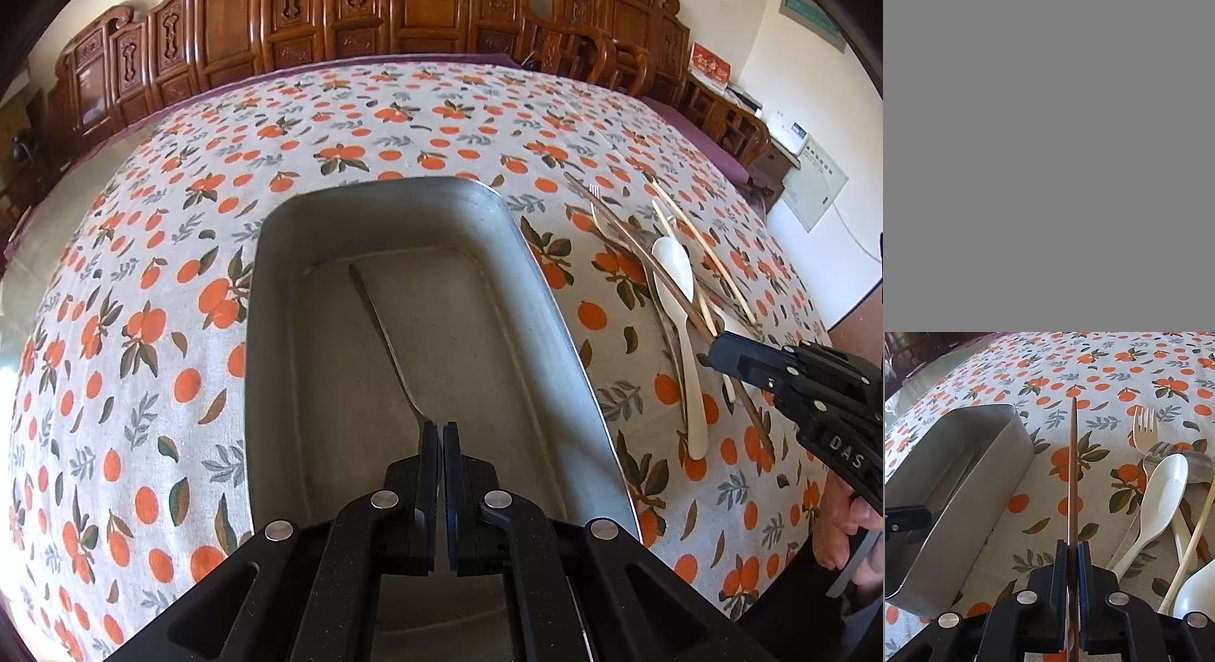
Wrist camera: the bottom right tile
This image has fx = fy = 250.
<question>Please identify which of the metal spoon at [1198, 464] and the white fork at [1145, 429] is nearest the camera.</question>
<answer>the metal spoon</answer>
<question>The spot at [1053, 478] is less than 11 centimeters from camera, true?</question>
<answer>no</answer>
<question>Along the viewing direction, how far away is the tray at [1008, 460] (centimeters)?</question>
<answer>roughly 21.8 centimeters</answer>
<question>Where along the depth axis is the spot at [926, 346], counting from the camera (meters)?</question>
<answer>roughly 1.511 meters</answer>
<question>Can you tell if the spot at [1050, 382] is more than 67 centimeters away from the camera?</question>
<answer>no</answer>
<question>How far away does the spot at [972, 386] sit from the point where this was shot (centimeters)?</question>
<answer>roughly 46.4 centimeters</answer>
